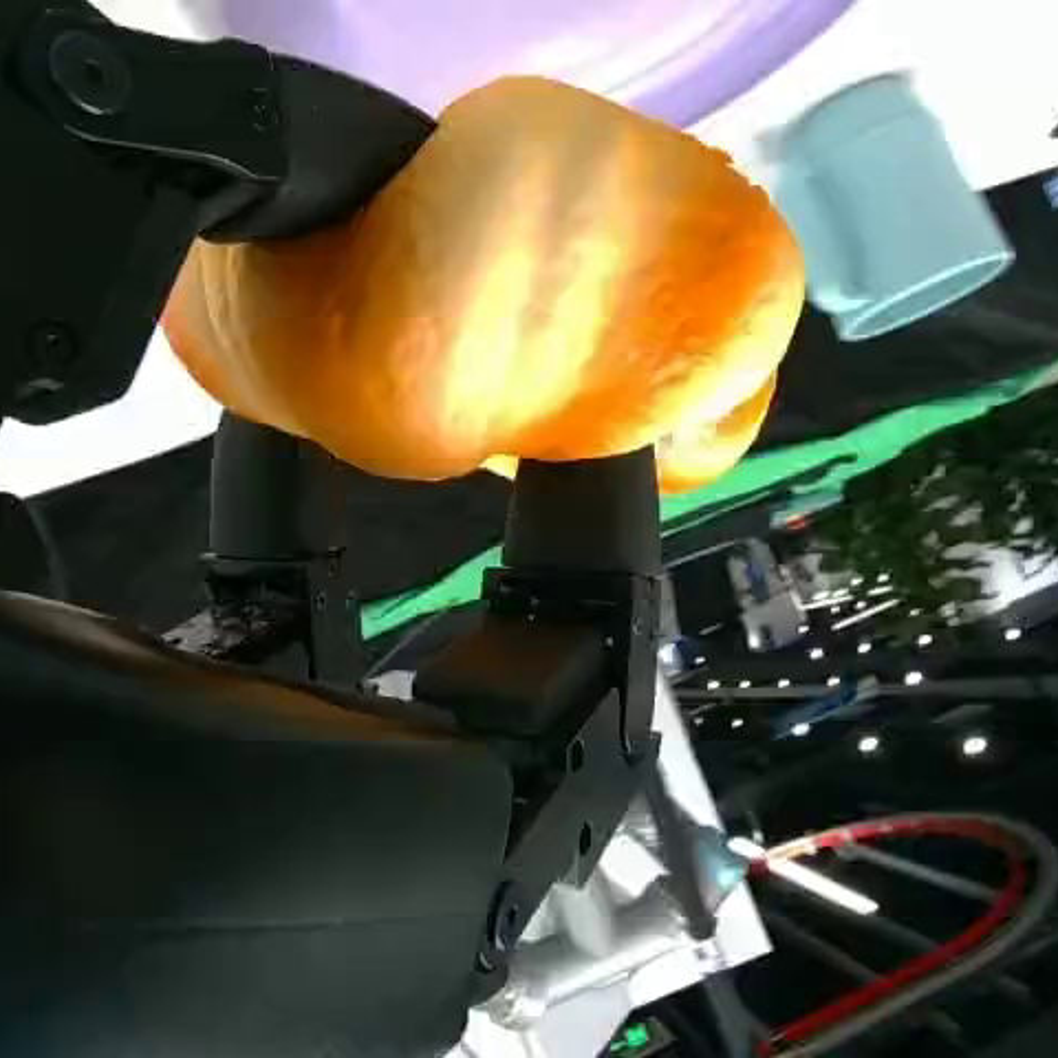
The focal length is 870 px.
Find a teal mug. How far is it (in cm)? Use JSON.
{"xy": [902, 241], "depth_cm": 37.0}
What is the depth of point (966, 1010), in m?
3.32
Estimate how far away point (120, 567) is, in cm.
74.5
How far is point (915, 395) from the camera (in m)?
0.92
